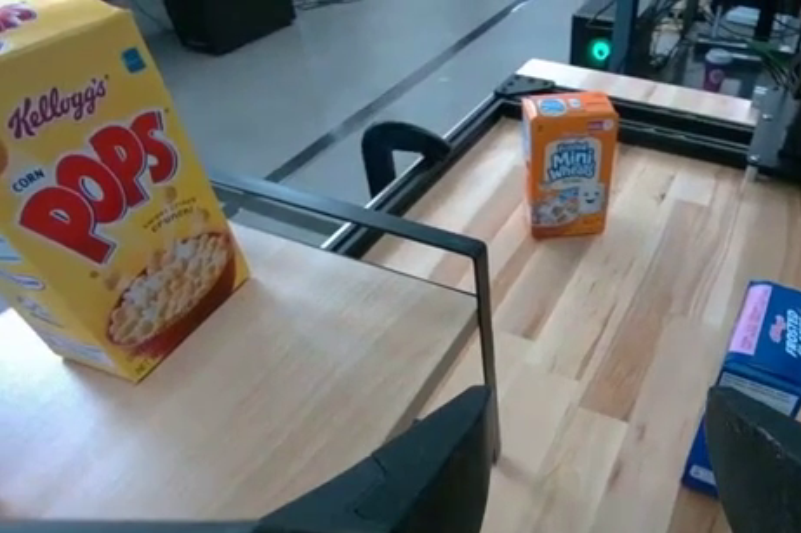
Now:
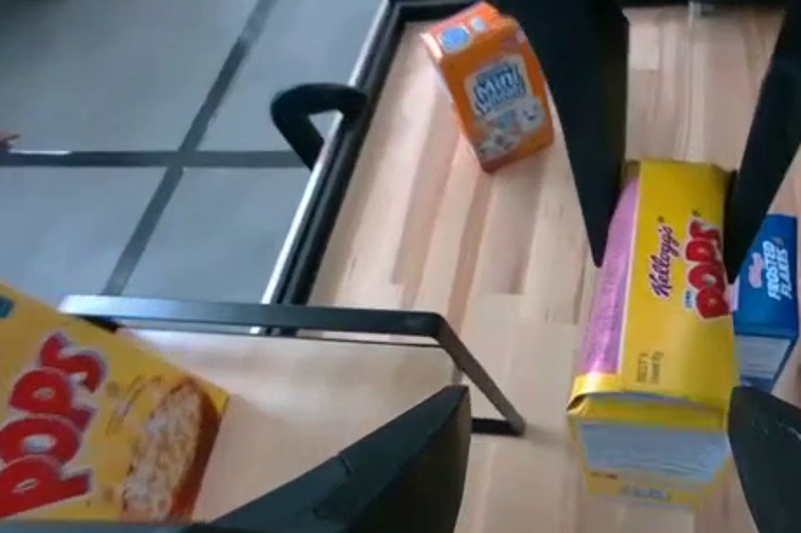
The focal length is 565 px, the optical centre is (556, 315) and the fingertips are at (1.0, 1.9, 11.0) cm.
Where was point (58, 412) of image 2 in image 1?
[120, 176]
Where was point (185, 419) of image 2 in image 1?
[206, 266]
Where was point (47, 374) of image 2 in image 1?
[132, 139]
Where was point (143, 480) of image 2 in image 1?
[147, 291]
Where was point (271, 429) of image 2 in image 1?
[276, 313]
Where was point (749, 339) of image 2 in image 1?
[761, 386]
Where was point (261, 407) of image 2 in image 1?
[275, 294]
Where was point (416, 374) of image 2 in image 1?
[435, 308]
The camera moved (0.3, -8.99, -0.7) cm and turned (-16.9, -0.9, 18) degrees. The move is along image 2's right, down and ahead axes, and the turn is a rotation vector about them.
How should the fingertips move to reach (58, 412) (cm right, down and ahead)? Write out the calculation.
In image 1: (120, 176)
Lens distortion: small
Corrected for the turn = (120, 176) rotated by (16.9, 0.9, -18) degrees = (48, 146)
Shift in y = 146 - 412 = -266 px
Pixels from centre = 146 - 315 = -169 px
Depth = (focal length * move down - pixels from centre * move ahead) / shift = (565 * (-8.99) - (-169) * (-0.7)) / (-266) = (-5079.35 - 118.3) / (-266) = -5197.65 / (-266) = 19.5 cm
Right of the camera ≈ -17.5 cm
Down from the camera ≈ 3.4 cm
Offset = (right, down, depth) - fingertips = (-17.5, 3.4, 19.5) - (1.0, 1.9, 11.0) = (-18.5, 1.5, 8.5) cm
Between the fingers? no
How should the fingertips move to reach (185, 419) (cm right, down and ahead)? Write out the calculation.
In image 1: (206, 266)
Lens distortion: small
Corrected for the turn = (206, 266) rotated by (16.9, 0.9, -18) degrees = (180, 210)
Shift in y = 210 - 419 = -209 px
Pixels from centre = 210 - 315 = -105 px
Depth = (focal length * move down - pixels from centre * move ahead) / shift = (565 * (-8.99) - (-105) * (-0.7)) / (-209) = (-5079.35 - 73.5) / (-209) = -5152.85 / (-209) = 24.7 cm
Right of the camera ≈ -16.5 cm
Down from the camera ≈ 4.6 cm
Offset = (right, down, depth) - fingertips = (-16.5, 4.6, 24.7) - (1.0, 1.9, 11.0) = (-17.5, 2.7, 13.7) cm
Between the fingers? no
